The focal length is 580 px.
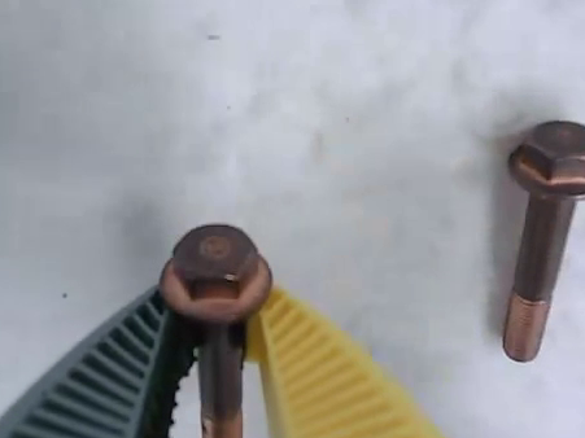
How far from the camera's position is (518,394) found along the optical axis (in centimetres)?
18.5

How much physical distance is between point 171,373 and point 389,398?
0.038 meters

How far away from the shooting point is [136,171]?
5.75 inches

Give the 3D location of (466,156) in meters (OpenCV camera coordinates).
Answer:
(0.040, -0.015, 0.138)

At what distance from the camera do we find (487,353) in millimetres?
176

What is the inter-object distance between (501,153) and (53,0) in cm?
10.5

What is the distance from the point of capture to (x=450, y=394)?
0.188 m

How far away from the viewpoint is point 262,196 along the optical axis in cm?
14.9

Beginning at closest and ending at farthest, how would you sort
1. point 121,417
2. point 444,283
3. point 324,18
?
point 121,417
point 324,18
point 444,283

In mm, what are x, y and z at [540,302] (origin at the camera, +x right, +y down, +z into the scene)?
(62, 21, 154)

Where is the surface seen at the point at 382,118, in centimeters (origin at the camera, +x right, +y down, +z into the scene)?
(2.0, -2.3, 13.4)

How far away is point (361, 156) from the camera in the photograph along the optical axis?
0.140 m

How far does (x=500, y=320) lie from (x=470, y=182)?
1.87 inches

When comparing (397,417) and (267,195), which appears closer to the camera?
(397,417)

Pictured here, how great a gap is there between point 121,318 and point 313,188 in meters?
0.059

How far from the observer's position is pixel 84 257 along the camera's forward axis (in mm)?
164

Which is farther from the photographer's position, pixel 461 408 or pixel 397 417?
pixel 461 408

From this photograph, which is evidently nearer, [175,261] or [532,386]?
[175,261]

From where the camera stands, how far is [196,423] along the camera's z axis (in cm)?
20.0

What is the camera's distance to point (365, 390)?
0.316 ft

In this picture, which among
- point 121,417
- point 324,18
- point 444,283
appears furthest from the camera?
point 444,283

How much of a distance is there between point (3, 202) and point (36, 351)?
5.9cm

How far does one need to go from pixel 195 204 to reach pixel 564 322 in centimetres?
10.5
